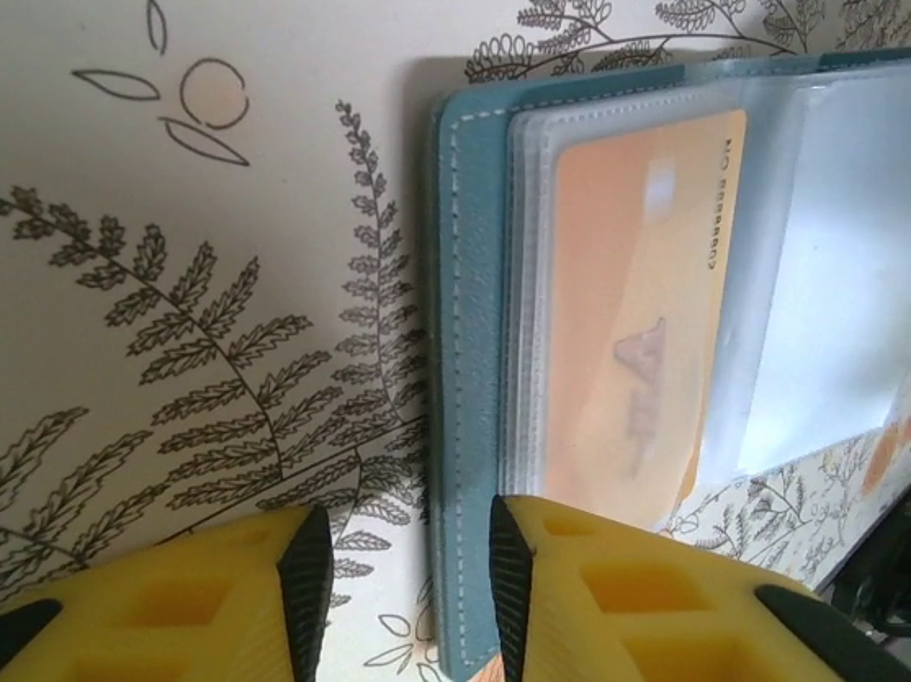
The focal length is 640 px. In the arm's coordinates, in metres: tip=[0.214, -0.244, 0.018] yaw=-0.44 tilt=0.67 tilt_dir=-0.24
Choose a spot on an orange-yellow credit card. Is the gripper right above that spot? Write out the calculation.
Orange-yellow credit card: at (643, 198)
Spot straight below the gripper: (376, 500)
Error right in the picture ≈ 0.045 m
Error up in the picture ≈ 0.043 m
Picture right, in the arm's axes = (cos(yaw), sin(yaw)) = (cos(-0.44), sin(-0.44)) = (0.905, -0.426)
Picture up, in the arm's axes = (-sin(yaw), cos(yaw)) = (0.426, 0.905)
Move = error right × picture right + error up × picture up = 0.045 × (0.905, -0.426) + 0.043 × (0.426, 0.905) = (0.059, 0.020) m
New position = tip + move = (0.214, -0.244) + (0.059, 0.020) = (0.273, -0.224) m
Length of the move = √(0.059² + 0.020²) = 0.062 m
Lined up (within 0.02 m)? 0.062 ≥ 0.02, so no
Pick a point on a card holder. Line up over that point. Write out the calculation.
Card holder: at (491, 198)
Spot straight below the gripper: (376, 500)
Error right in the picture ≈ 0.016 m
Error up in the picture ≈ 0.046 m
Picture right, in the arm's axes = (cos(yaw), sin(yaw)) = (cos(-0.44), sin(-0.44)) = (0.905, -0.426)
Picture up, in the arm's axes = (-sin(yaw), cos(yaw)) = (0.426, 0.905)
Move = error right × picture right + error up × picture up = 0.016 × (0.905, -0.426) + 0.046 × (0.426, 0.905) = (0.034, 0.035) m
New position = tip + move = (0.214, -0.244) + (0.034, 0.035) = (0.248, -0.209) m
Length of the move = √(0.034² + 0.035²) = 0.049 m
Lined up to begin with (within 0.02 m)? 0.049 ≥ 0.02, so no
